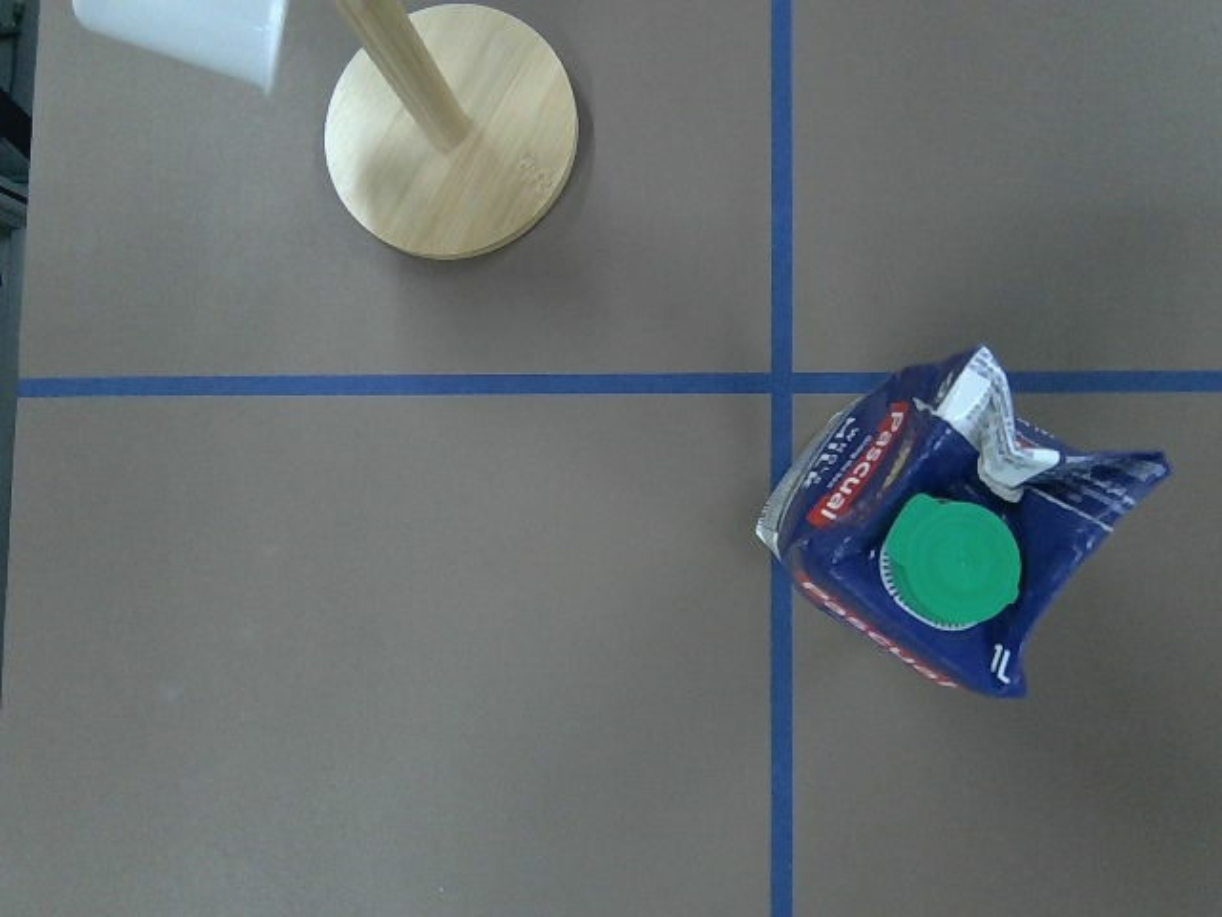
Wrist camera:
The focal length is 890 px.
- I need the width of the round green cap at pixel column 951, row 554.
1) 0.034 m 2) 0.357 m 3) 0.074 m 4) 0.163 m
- 1
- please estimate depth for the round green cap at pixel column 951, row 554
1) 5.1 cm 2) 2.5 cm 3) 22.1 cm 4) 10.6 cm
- 3
